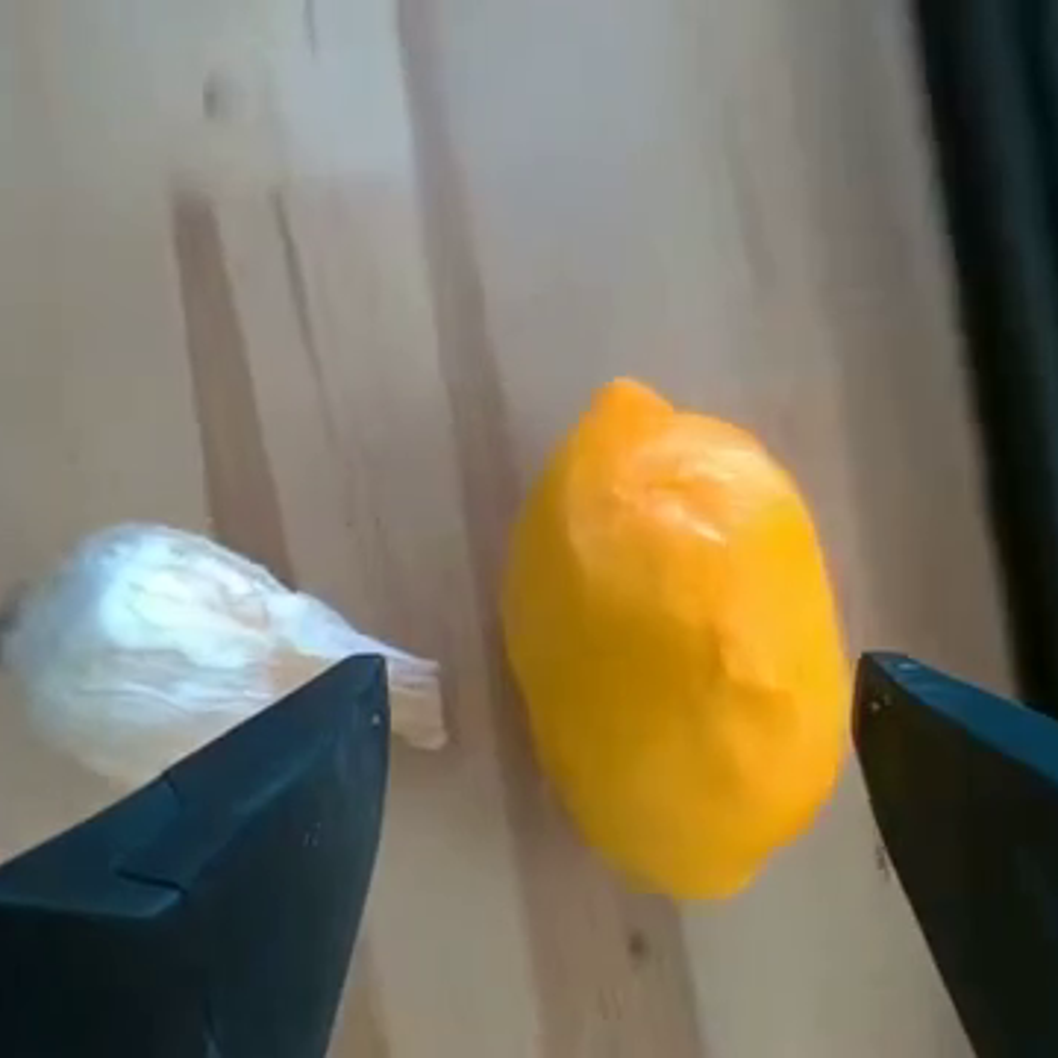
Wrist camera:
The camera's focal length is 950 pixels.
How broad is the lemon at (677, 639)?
48 mm
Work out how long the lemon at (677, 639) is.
74 mm
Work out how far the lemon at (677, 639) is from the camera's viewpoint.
124 mm
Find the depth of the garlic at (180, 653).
130 mm
